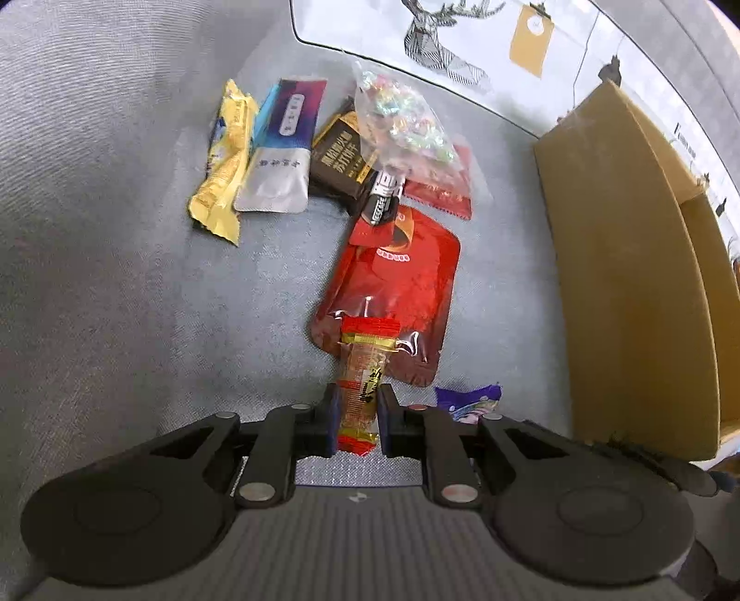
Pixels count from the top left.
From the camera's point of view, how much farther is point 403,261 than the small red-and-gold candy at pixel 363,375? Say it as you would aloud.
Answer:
Five centimetres
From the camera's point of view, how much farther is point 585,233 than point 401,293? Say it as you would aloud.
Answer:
Five centimetres
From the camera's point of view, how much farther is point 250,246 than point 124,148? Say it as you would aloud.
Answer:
Ten centimetres
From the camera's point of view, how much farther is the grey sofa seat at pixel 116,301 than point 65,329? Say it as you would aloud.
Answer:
Three centimetres
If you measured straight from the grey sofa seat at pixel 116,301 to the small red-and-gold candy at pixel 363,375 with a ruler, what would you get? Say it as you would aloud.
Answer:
Eleven centimetres
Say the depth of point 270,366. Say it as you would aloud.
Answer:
Seventeen centimetres
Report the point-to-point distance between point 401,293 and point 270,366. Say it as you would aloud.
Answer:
Nine centimetres
